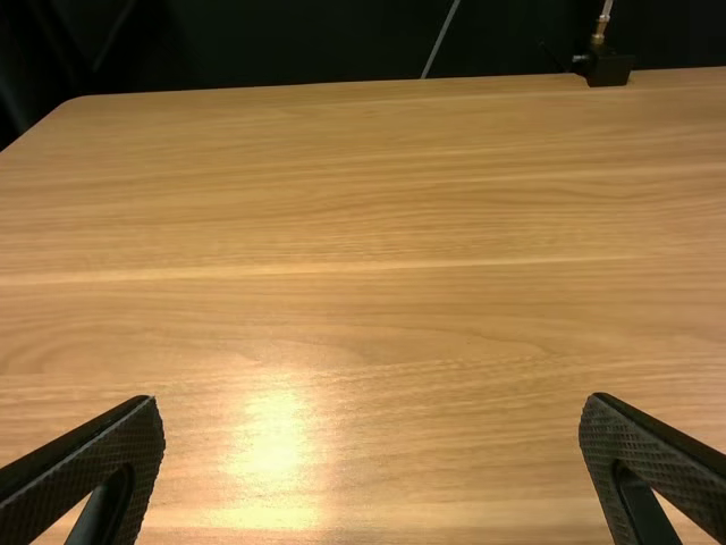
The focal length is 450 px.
Distance of point <516, 40> from the lens? Use cm. approx. 58.4 centimetres
which is deeper point <162, 274> or point <516, 395> point <162, 274>
Which is the closer of the two, point <547, 313> or point <153, 240>? point <547, 313>
what is distance between point <516, 40> and point <153, 240>
Use cm. approx. 51.9 centimetres
How much distance separates the camera from point <363, 257>? Use cm. approx. 31.9 centimetres
